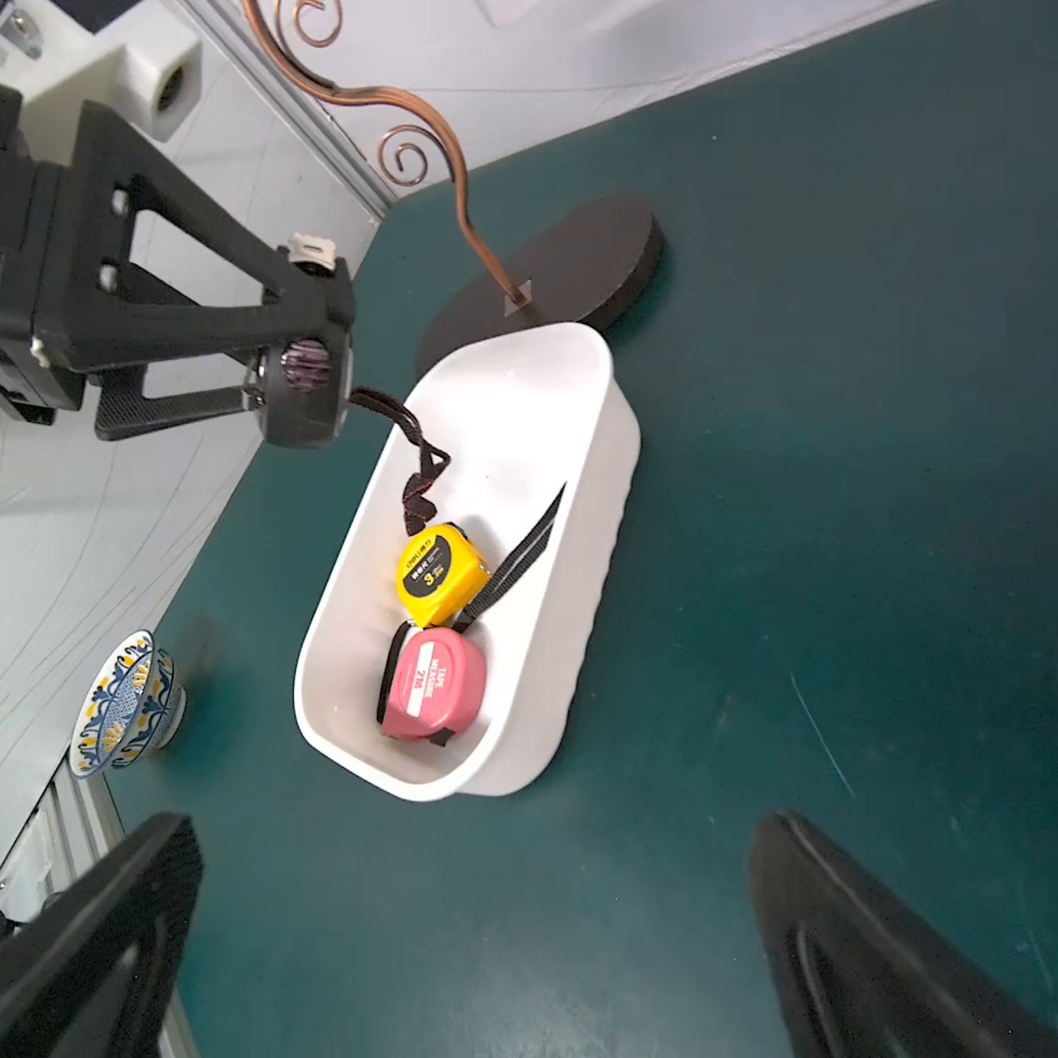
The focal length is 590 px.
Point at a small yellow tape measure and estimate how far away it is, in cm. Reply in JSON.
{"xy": [444, 575], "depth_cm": 36.4}
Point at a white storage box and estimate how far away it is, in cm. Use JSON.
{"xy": [521, 406], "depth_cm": 41.4}
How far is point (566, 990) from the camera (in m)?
0.244
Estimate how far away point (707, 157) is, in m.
0.438
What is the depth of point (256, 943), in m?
0.360
